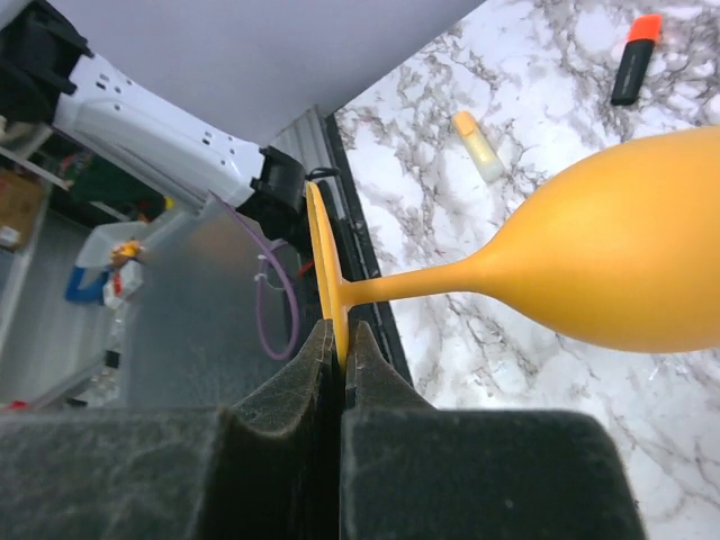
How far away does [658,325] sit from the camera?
0.133m

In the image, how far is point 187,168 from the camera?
1.545 ft

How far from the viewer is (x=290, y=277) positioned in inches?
24.66

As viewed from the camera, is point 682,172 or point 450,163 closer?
point 682,172

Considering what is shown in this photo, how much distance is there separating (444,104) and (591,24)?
7.61 inches

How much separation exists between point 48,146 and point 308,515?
286.5cm

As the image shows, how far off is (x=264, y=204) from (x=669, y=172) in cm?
43.7

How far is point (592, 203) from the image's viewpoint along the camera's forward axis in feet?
0.444

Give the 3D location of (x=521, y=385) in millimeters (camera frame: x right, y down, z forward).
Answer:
(142, 100, 393)

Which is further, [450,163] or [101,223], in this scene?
[101,223]

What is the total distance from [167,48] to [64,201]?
7.557 feet

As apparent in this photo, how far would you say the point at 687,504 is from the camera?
0.980ft

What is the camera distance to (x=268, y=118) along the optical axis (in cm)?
79.1

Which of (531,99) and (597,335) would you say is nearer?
(597,335)

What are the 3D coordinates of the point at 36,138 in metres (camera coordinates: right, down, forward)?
(-1.631, -0.670, 2.172)

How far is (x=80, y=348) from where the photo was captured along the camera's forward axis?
2.339 meters

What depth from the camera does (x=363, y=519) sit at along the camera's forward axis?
0.028m

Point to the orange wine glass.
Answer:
[630, 270]
